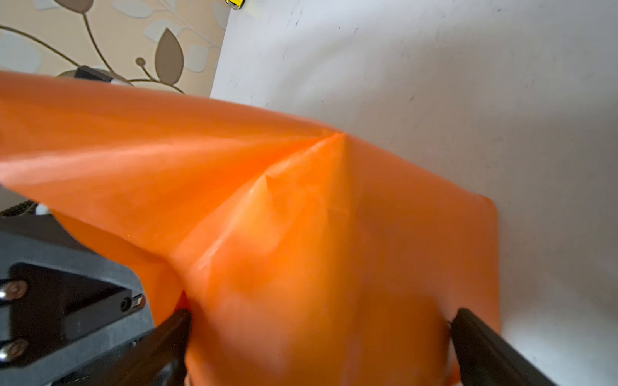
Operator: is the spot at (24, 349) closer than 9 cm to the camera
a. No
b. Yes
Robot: a. No
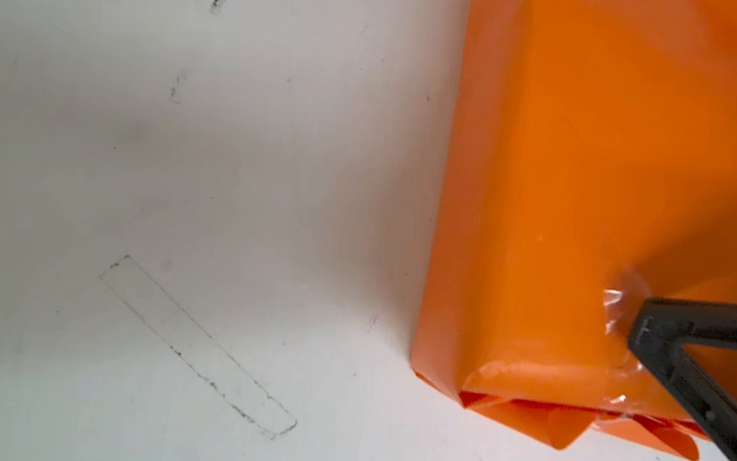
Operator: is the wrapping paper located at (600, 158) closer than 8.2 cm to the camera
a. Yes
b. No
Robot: b. No
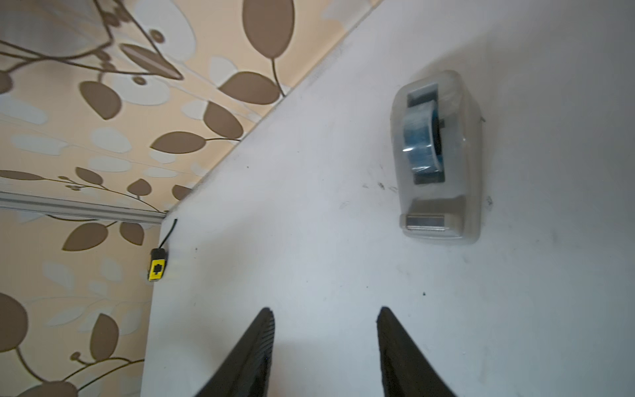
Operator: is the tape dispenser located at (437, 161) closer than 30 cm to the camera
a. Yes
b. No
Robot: a. Yes
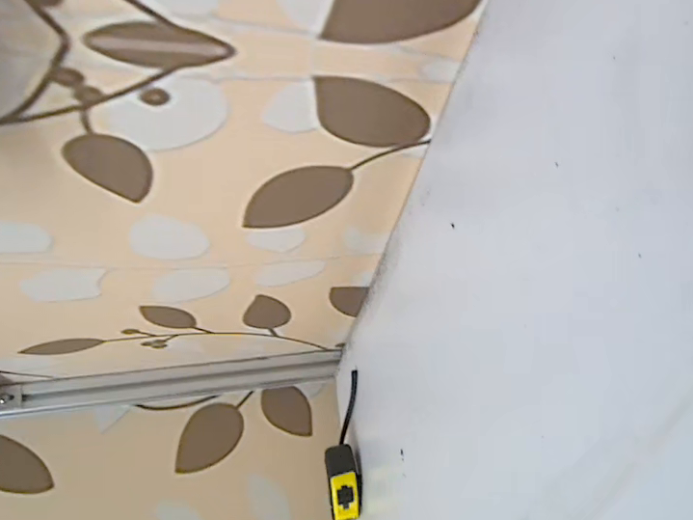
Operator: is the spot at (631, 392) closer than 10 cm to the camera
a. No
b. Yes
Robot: a. No
